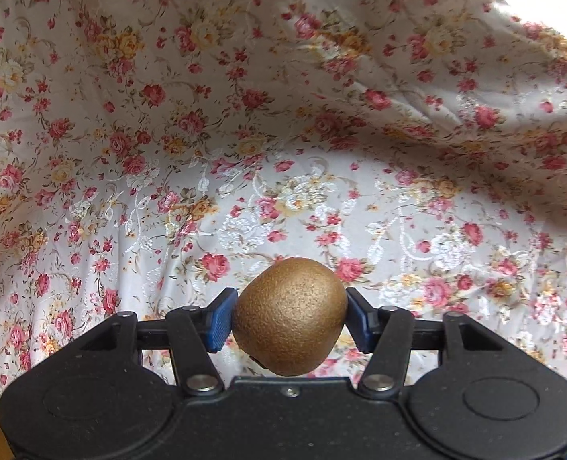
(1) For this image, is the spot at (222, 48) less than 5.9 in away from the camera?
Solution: no
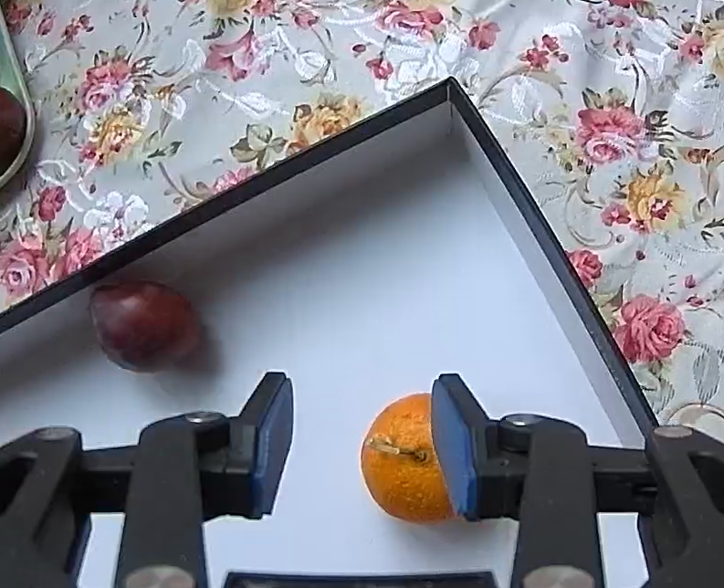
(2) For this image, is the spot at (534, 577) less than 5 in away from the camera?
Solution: yes
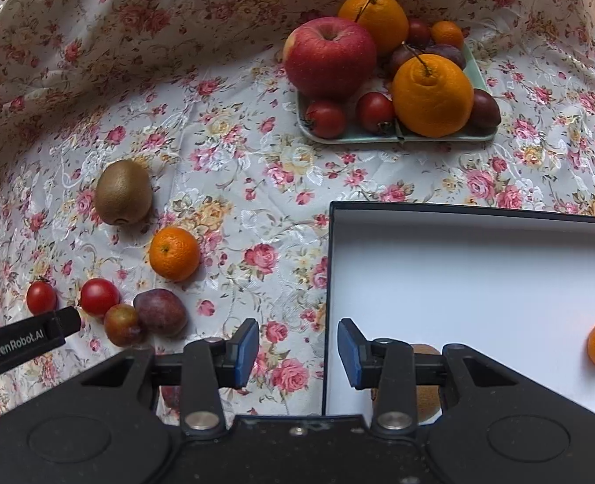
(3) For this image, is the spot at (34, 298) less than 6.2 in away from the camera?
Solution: no
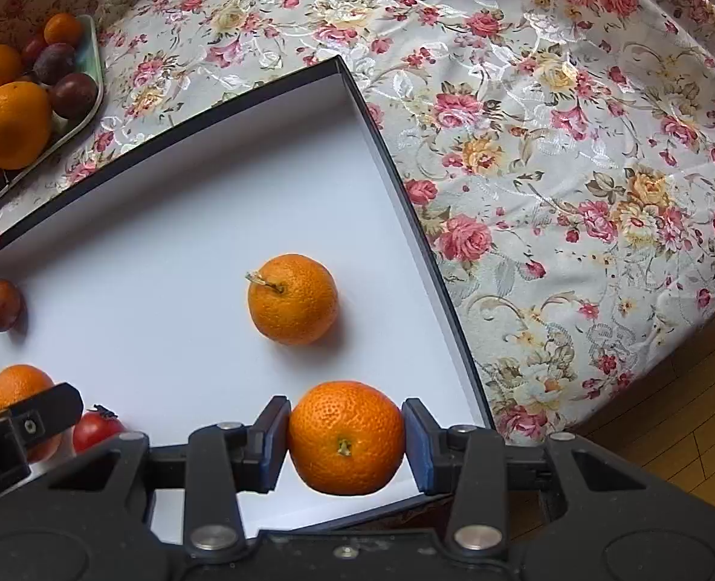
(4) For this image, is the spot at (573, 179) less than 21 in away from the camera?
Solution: yes
